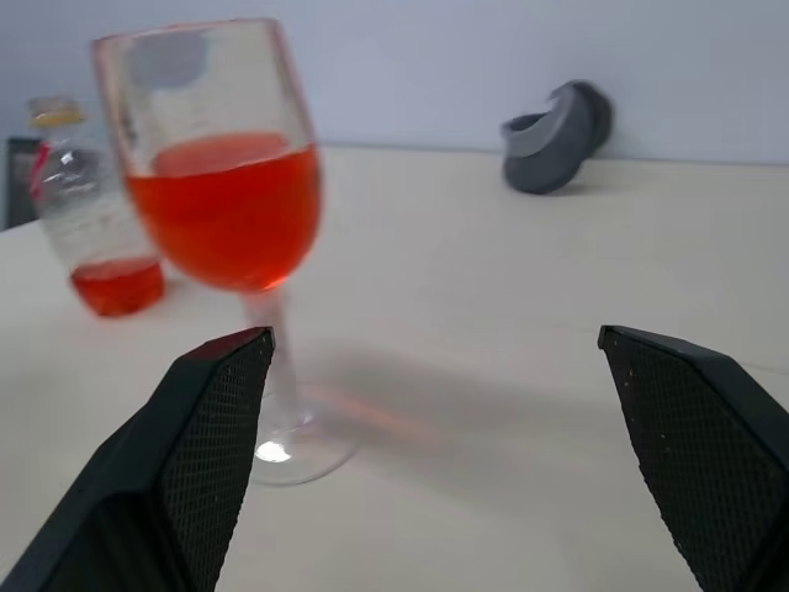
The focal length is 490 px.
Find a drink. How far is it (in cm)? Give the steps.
Location: (228, 204)
Opposite edges: (141, 212), (318, 212)
Size in pixels = 318 - 141 = 177 px
True size: about 6.2 cm
Depth = focal length * true size / size in pixels = 490 * 6.2 / 177 = 17.2 cm
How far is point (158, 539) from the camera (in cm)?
5.9
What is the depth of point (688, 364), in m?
0.074
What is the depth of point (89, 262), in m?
0.359
